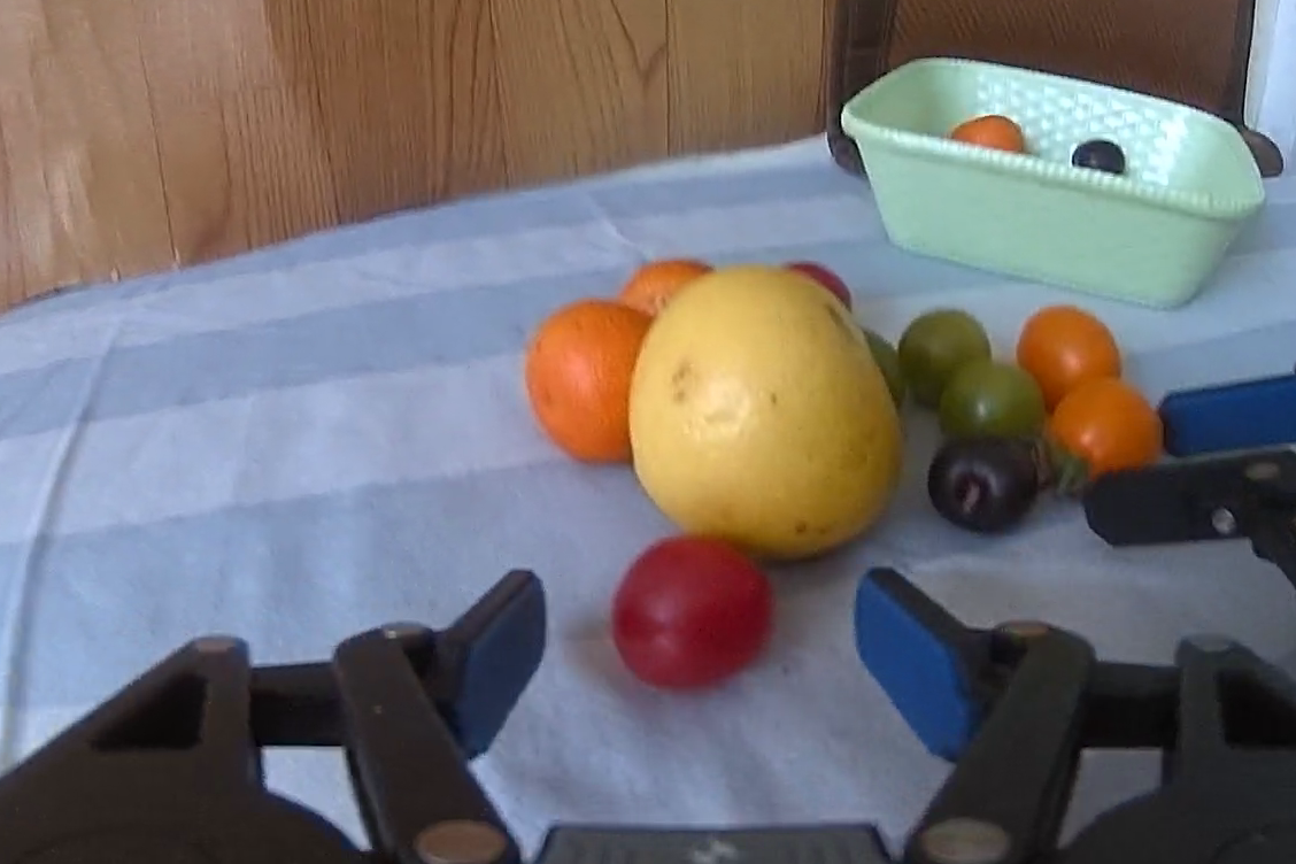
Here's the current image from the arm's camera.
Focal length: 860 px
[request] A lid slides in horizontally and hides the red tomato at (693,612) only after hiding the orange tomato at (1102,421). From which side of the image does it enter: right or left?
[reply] Right
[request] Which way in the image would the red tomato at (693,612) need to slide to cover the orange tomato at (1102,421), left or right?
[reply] Right
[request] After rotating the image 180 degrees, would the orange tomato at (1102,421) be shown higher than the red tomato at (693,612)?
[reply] No
